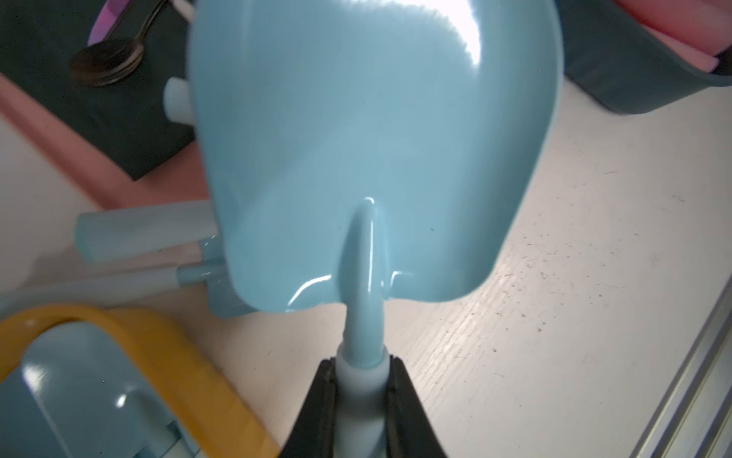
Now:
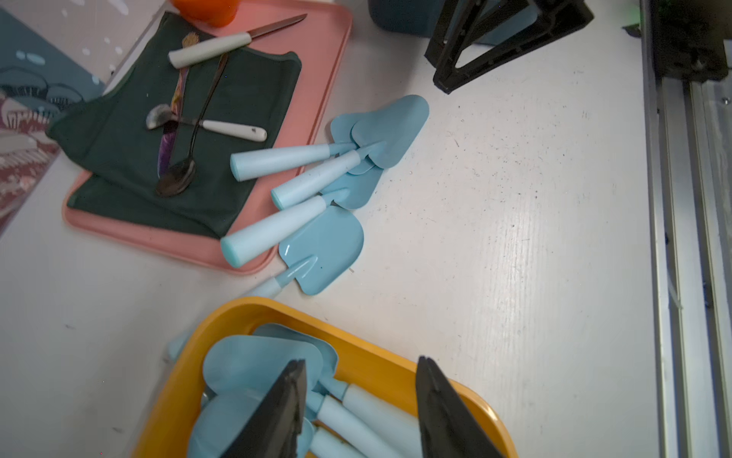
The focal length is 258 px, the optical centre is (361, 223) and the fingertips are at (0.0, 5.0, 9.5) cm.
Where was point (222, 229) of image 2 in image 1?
[136, 169]
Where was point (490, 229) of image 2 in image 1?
[467, 341]
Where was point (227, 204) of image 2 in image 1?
[159, 138]
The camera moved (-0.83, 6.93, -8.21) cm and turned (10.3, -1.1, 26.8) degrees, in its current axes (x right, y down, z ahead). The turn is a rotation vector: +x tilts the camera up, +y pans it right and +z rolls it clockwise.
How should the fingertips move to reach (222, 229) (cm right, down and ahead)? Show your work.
Same point in image 1: (136, 169)
Lens distortion: small
With the camera's turn undone = (136, 169) rotated by (-10.3, 1.1, -26.8) degrees = (152, 320)
Disparity in y = 320 - 229 = 91 px
Pixels from centre = 320 - 223 = 97 px
Depth = (focal length × move down - pixels from centre × move ahead) / disparity = (258 × 6.93 - 97 × (-8.21)) / 91 = (1787.94 - (-796.37)) / 91 = 2584.31 / 91 = 28.4 cm
Right of the camera = (x - centre x) × depth / focal length = (222 - 361) × 28.4 / 258 = -15.3 cm
Down from the camera = (y - centre y) × depth / focal length = (229 - 223) × 28.4 / 258 = 0.7 cm
Offset = (right, down, depth) - fingertips = (-15.3, 0.7, 28.4) - (0.0, 5.0, 9.5) = (-15.3, -4.3, 18.9) cm
Between the fingers? no
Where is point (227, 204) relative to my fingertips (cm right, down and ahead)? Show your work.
Same point in image 1: (159, 138)
Lens distortion: small
With the camera's turn undone = (159, 138) rotated by (-10.3, 1.1, -26.8) degrees = (163, 281)
Disparity in y = 281 - 204 = 77 px
Pixels from centre = 281 - 223 = 58 px
Depth = (focal length × move down - pixels from centre × move ahead) / disparity = (258 × 6.93 - 58 × (-8.21)) / 77 = (1787.94 - (-476.18)) / 77 = 2264.12 / 77 = 29.4 cm
Right of the camera ≈ -15.2 cm
Down from the camera ≈ -2.0 cm
Offset = (right, down, depth) - fingertips = (-15.2, -2.0, 29.4) - (0.0, 5.0, 9.5) = (-15.2, -7.0, 19.9) cm
Between the fingers? no
